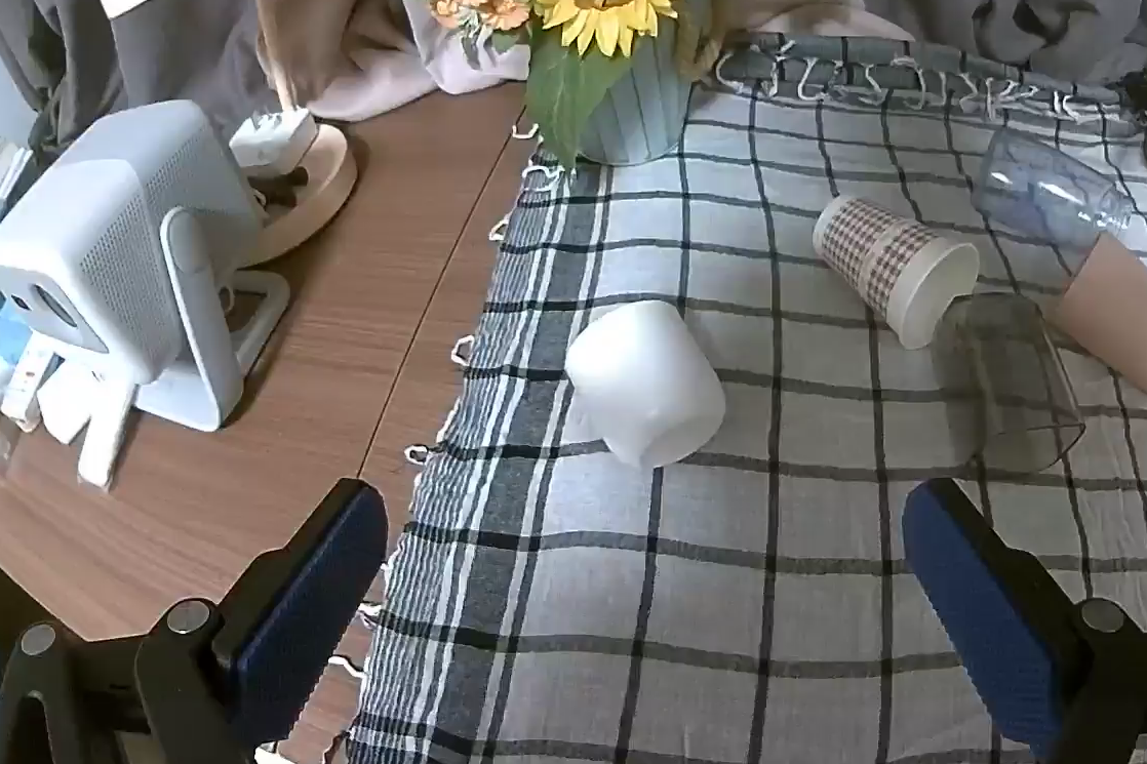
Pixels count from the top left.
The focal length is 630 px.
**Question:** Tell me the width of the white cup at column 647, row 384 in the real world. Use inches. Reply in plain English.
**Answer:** In reality, the white cup at column 647, row 384 is 2.6 in wide.

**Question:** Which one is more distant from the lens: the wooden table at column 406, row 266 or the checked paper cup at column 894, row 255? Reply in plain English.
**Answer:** Comparing how far the wooden table at column 406, row 266 and the checked paper cup at column 894, row 255 are from the camera, the farther is the wooden table.

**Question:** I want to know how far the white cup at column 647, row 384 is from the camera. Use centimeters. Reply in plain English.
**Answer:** Measured from the camera, the white cup at column 647, row 384 is 30.2 cm away.

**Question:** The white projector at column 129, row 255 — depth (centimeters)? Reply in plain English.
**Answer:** The white projector at column 129, row 255 has a depth from the camera of 26.7 cm.

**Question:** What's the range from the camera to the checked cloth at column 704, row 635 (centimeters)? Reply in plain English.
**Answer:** In camera coordinates, the checked cloth at column 704, row 635 has a depth of 26.9 cm.

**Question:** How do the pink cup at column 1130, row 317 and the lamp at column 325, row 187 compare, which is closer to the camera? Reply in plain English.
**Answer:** Between the pink cup at column 1130, row 317 and the lamp at column 325, row 187, the one more in the foreground is the pink cup.

